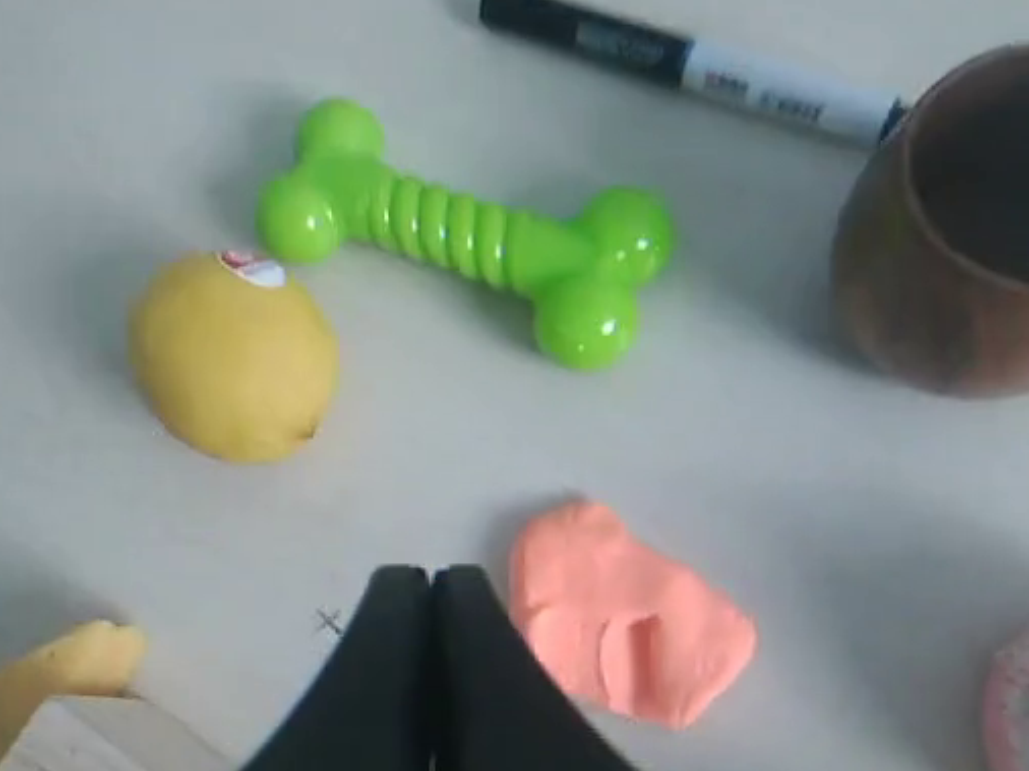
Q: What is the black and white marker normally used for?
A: It is normally used for writing or drawing.
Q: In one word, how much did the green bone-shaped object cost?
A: Unknown
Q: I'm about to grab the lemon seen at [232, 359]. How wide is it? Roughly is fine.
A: I'd say 7 cm.
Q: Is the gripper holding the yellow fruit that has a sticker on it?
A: No, the yellow fruit is resting on the surface away from the gripper.
